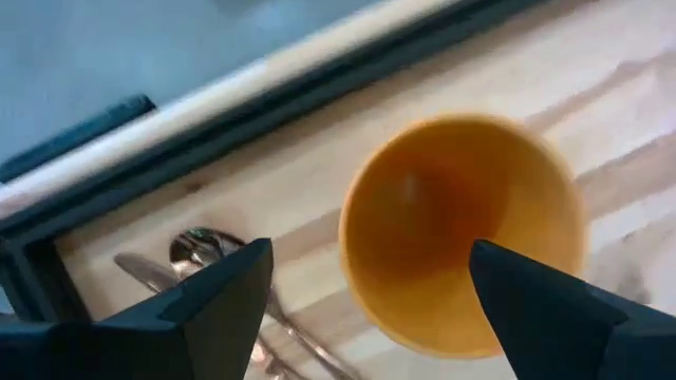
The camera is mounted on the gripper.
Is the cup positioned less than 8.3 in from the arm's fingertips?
Yes.
